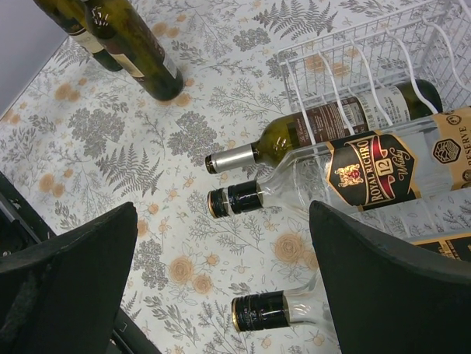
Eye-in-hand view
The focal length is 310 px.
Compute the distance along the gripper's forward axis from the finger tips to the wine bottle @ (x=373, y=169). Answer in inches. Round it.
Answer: 3 inches.
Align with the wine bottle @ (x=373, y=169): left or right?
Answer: Right.
